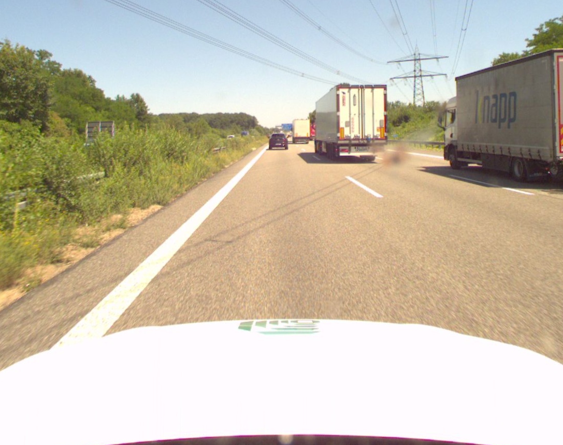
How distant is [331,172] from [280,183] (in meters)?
4.75

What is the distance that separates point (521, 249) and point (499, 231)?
116 centimetres

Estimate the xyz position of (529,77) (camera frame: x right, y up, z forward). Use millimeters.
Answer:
(7118, 4105, 14069)

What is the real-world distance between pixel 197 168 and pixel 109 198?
939 centimetres

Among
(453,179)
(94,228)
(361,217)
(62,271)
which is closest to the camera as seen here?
(62,271)

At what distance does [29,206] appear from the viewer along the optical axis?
6.74 metres

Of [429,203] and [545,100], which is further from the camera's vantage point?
[545,100]

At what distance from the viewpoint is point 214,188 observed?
14465 mm

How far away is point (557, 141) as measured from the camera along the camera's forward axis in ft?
42.8

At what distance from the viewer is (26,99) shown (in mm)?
50778

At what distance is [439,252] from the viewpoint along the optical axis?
6.68 m

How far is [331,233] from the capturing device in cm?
776

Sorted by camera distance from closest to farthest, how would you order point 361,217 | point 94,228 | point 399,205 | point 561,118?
1. point 94,228
2. point 361,217
3. point 399,205
4. point 561,118

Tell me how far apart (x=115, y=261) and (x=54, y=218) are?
2.09 metres

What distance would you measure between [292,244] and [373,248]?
3.60 ft

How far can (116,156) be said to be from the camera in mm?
11581

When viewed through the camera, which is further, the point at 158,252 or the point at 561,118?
the point at 561,118

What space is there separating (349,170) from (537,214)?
462 inches

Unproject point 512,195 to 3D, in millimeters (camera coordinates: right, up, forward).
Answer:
(5496, 692, 12167)

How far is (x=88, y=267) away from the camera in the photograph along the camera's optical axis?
6.06 m

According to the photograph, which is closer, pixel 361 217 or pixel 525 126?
pixel 361 217

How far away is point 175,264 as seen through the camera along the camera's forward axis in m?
6.04

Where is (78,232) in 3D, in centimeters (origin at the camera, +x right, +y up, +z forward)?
(-299, -12, 747)
